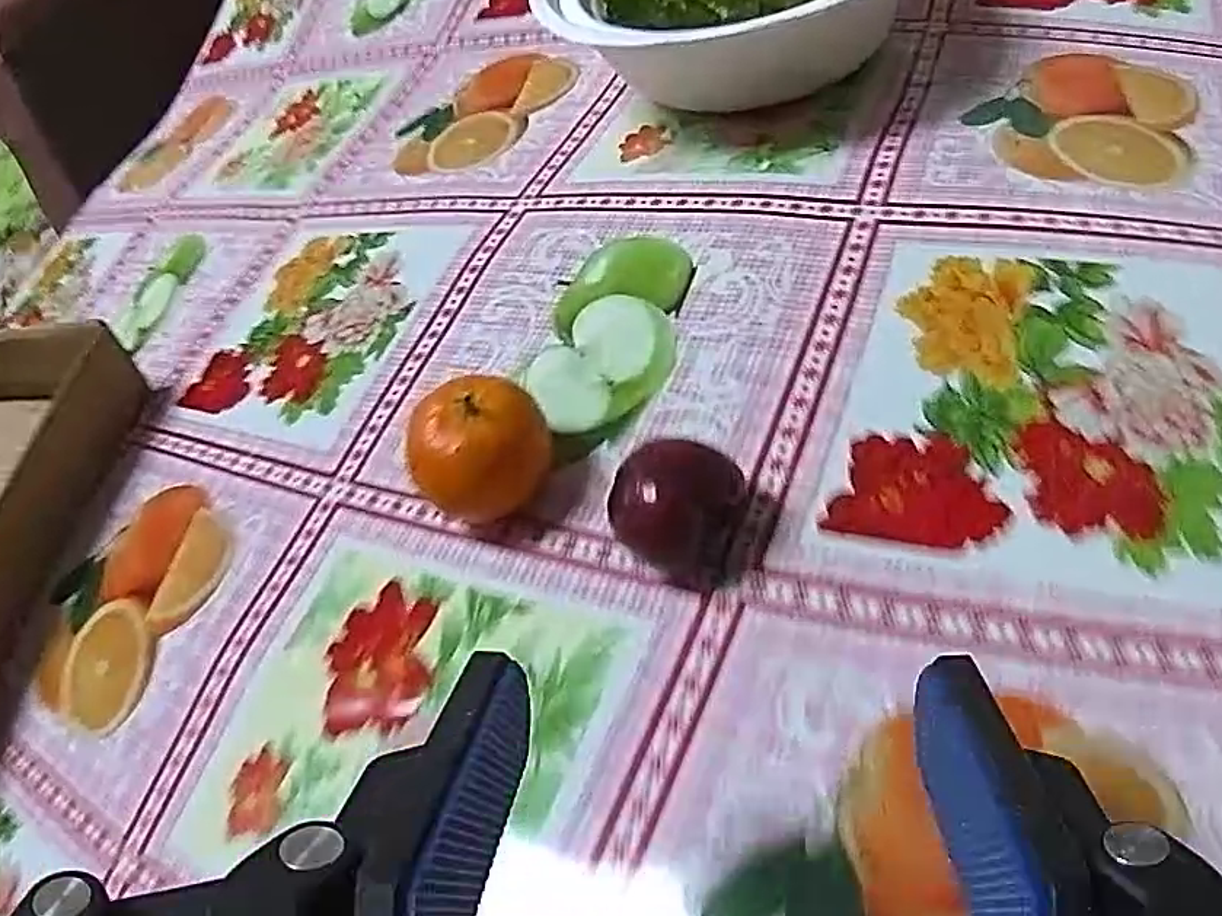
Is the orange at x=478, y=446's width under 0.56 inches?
No
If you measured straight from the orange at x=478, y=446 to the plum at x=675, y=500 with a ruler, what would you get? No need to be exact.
About 2 inches
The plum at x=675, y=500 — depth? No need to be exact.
About 7 inches
